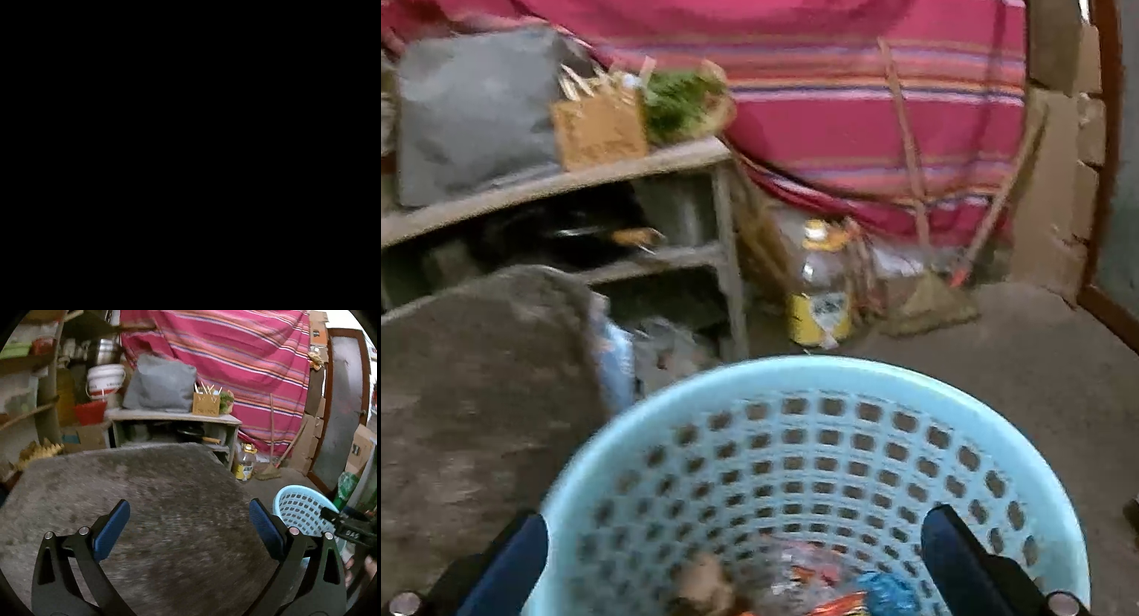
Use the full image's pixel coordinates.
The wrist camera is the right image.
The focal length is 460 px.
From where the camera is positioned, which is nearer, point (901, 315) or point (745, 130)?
point (745, 130)

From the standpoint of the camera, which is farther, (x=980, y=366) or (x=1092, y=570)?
(x=980, y=366)

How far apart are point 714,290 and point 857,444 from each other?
2.686 ft

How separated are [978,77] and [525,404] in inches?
54.70

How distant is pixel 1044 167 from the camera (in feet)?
4.111

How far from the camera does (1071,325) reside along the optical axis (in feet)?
3.941

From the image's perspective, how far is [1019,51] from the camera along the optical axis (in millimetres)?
1085

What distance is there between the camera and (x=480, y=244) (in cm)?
85.5

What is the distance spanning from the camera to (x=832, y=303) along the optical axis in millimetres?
1061

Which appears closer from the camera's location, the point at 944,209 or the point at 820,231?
the point at 820,231

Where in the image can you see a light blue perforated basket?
(805, 408)

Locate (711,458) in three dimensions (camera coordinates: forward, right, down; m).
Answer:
(0.273, -0.030, 0.093)

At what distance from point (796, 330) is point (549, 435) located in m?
0.880

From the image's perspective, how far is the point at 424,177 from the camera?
2.621ft

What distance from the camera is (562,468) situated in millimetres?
225

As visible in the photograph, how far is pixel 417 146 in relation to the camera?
0.757 metres

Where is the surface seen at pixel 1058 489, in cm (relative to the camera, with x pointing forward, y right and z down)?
(17.2, 14.5, 8.0)

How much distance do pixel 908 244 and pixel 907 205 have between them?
123 millimetres
